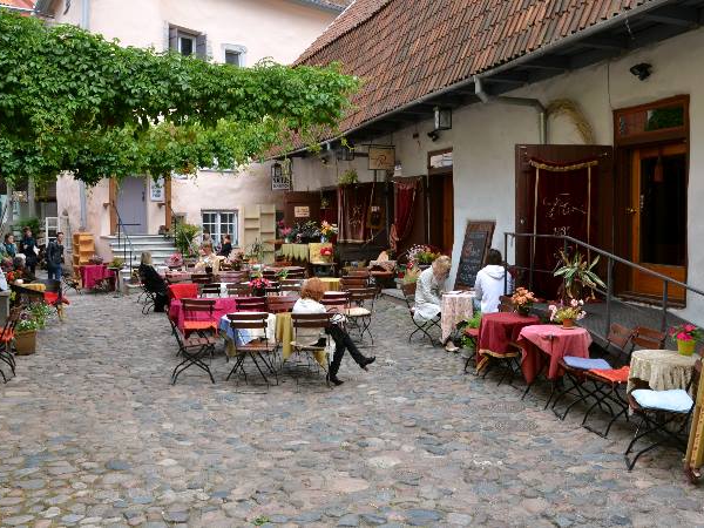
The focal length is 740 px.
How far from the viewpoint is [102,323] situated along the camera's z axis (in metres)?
13.7

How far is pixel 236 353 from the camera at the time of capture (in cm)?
975

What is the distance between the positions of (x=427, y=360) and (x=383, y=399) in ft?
6.43

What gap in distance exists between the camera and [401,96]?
13438 millimetres

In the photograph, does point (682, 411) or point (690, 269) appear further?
point (690, 269)

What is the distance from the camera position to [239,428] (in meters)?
6.76

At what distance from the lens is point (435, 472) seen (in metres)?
5.56

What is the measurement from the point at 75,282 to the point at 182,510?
56.4ft

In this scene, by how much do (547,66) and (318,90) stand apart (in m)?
3.09

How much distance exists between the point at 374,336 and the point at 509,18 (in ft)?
16.8

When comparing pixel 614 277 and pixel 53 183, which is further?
pixel 53 183

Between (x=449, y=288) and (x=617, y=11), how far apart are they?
267 inches

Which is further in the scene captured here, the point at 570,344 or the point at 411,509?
the point at 570,344

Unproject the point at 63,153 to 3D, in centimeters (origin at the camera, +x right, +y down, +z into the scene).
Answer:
(-547, -211, 1420)

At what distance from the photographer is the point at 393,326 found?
1223cm

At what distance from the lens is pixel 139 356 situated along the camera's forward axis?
1035cm

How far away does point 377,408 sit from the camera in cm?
740

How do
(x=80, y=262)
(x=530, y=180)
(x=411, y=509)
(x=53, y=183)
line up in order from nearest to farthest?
(x=411, y=509) → (x=530, y=180) → (x=80, y=262) → (x=53, y=183)

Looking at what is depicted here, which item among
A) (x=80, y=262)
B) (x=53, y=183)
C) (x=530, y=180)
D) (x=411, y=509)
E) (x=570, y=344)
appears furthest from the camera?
(x=53, y=183)

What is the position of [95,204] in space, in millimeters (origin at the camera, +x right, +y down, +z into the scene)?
(-7983, -1847, 23265)

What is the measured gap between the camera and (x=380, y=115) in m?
13.8

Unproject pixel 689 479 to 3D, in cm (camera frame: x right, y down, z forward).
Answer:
(244, 156, 526)

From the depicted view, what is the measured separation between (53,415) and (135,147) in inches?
374
